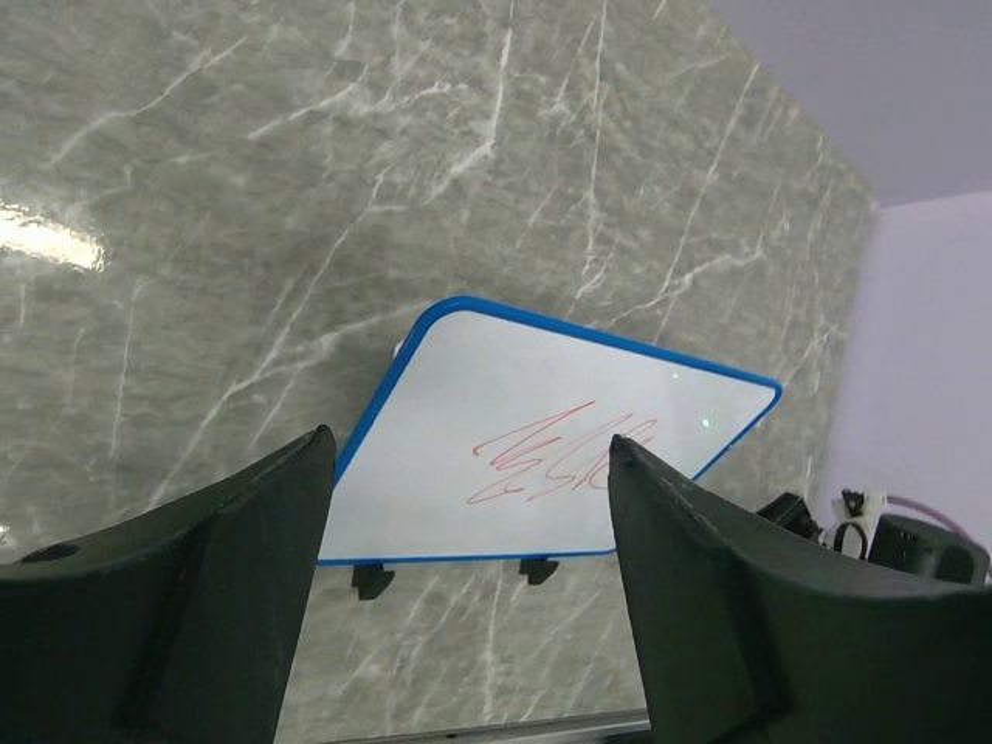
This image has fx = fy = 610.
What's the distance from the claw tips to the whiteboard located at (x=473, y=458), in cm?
around 20.9 centimetres

